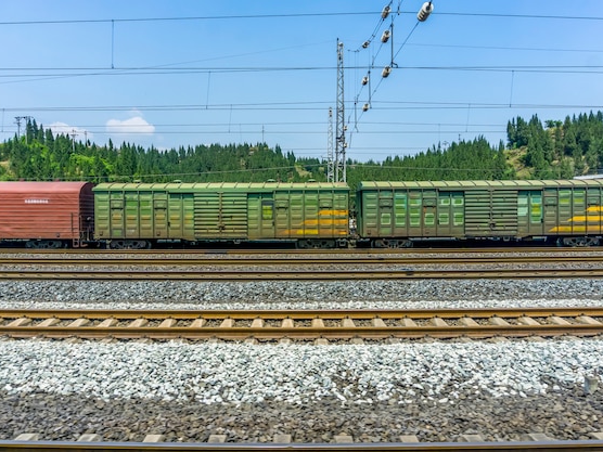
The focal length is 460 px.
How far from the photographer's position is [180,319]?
9.40 m

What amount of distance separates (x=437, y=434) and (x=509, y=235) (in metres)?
18.9

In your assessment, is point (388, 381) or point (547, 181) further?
point (547, 181)

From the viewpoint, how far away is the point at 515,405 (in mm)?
5525

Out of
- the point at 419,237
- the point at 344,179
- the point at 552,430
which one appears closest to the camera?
the point at 552,430

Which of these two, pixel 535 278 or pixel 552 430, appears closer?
pixel 552 430

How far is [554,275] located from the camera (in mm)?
13237

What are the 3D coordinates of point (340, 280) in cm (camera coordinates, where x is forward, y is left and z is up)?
(1284, -106, -150)

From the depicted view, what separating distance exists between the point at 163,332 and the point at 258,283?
445 centimetres

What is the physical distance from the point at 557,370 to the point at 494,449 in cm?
276

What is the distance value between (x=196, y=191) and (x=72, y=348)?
14.9m

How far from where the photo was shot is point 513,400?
568 centimetres

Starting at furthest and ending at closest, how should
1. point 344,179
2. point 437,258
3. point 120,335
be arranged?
point 344,179 > point 437,258 > point 120,335

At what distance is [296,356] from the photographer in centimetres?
695

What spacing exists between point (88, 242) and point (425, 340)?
1933 cm

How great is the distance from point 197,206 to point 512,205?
1476 centimetres

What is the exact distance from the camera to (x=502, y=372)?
6388 mm

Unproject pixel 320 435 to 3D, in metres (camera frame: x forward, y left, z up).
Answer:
(4.82, -0.20, -2.18)

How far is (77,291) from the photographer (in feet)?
38.9

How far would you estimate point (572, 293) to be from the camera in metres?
11.7

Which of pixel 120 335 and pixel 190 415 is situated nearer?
pixel 190 415

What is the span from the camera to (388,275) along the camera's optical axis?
13.5 meters

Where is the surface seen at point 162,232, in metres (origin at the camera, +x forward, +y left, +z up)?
(21.88, 6.62, -0.31)
